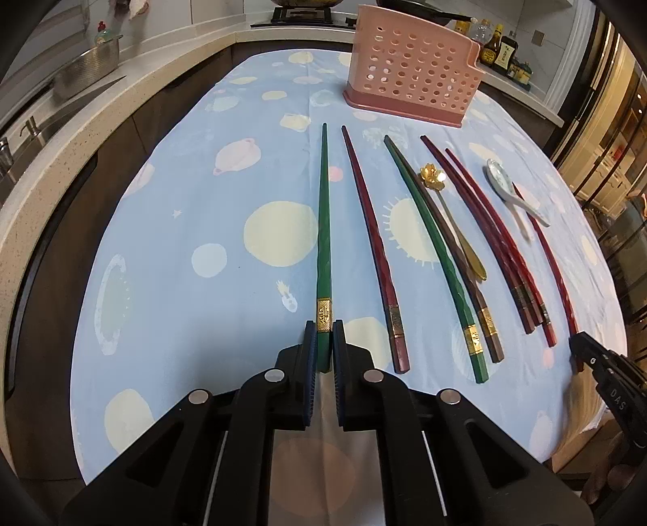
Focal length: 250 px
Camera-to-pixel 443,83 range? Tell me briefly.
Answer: Somewhere near 23.6 cm.
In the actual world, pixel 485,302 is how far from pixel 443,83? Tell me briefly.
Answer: About 28.0 cm.
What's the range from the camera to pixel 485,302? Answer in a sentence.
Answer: It's 14.8 cm away.
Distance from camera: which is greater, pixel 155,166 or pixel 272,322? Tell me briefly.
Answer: pixel 155,166
